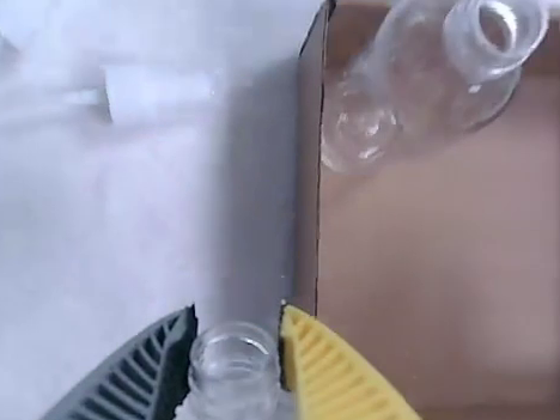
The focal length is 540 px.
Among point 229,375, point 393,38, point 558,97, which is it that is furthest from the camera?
point 558,97

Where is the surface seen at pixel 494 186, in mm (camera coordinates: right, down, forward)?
(94, -10, 245)

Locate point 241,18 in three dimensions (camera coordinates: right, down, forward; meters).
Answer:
(-0.017, -0.083, 0.240)

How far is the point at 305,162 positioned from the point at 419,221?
60mm

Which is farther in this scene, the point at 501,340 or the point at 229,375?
the point at 501,340

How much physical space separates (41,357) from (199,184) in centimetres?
9.6

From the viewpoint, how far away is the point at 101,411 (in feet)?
0.306

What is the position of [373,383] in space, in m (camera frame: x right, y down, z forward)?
(0.018, 0.034, 0.104)

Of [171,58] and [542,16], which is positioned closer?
[542,16]

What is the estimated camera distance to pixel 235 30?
0.785ft

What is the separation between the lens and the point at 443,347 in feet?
0.770

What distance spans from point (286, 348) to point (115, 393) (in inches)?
1.59

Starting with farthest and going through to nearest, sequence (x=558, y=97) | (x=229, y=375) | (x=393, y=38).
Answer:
(x=558, y=97), (x=393, y=38), (x=229, y=375)

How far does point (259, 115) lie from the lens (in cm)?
23.8

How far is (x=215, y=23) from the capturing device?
23.8 cm

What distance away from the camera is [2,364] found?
212 millimetres

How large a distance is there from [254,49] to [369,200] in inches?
3.25

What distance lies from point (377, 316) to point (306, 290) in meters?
0.042

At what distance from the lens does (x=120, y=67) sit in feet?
0.709

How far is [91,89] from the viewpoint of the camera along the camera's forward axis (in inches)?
8.97

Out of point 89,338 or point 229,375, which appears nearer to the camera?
point 229,375

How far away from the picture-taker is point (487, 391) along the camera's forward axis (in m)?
0.236

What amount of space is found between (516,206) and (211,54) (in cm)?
14.9
